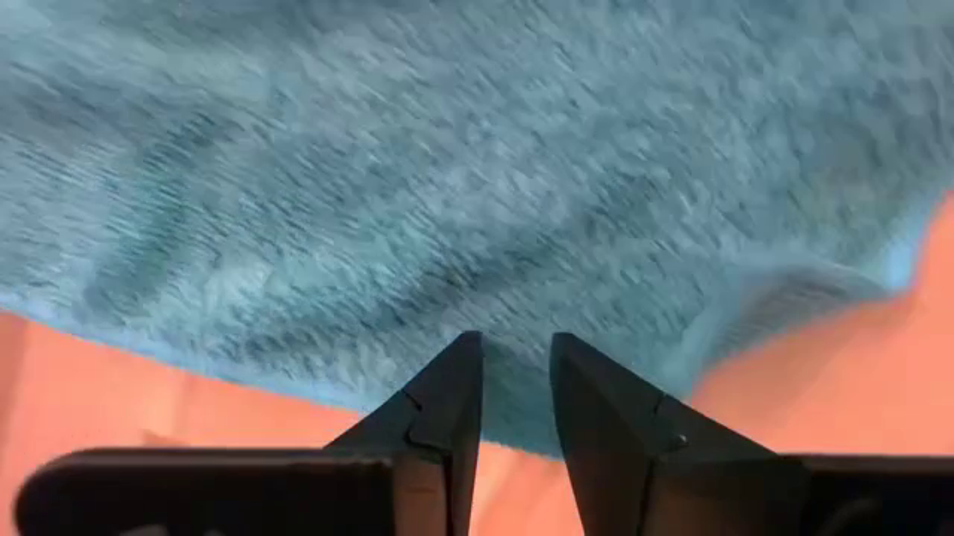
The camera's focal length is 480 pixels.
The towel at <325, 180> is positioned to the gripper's left.
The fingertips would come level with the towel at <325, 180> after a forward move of 11 mm.
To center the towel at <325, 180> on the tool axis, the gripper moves 45 mm left and 38 mm up.
